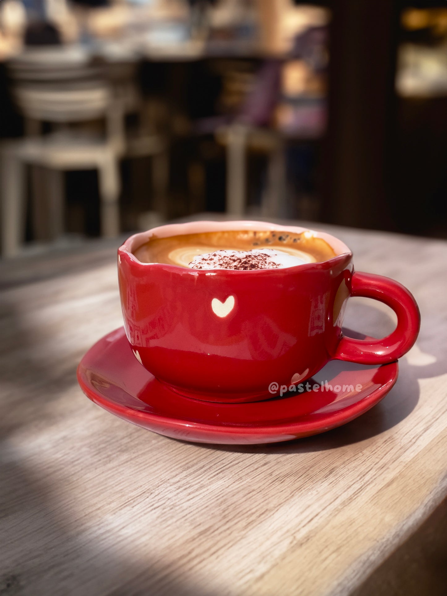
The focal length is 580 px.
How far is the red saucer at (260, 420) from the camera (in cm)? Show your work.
Endpoints: (78, 363), (381, 400)
Actual span ≈ 19.4 cm
Apparent span = √((381 - 78)² + (400 - 363)²) = 305 px
Depth = focal length · actual span / apparent span = 580 · 19.4 / 305 = 36.9 cm
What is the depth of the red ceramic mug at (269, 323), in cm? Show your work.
Endpoints: (125, 331), (413, 296)
Actual span ≈ 18.0 cm
Apparent span = √((413 - 125)² + (331 - 296)²) = 290 px
Depth = focal length · actual span / apparent span = 580 · 18.0 / 290 = 36.0 cm
